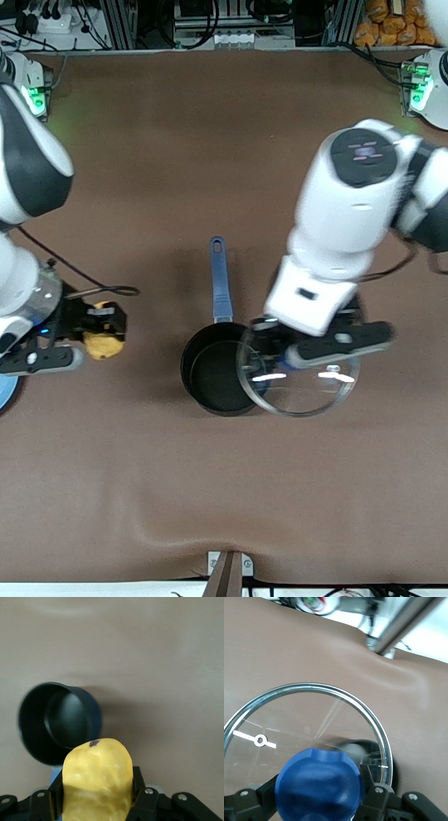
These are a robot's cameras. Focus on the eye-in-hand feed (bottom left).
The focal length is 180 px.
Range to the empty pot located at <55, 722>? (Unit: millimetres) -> 453 millimetres.
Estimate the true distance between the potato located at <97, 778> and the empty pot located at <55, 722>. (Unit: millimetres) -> 361 millimetres.
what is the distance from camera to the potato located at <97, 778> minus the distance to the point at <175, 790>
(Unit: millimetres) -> -252 millimetres.
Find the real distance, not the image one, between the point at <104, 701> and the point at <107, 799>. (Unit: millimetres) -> 301 millimetres.
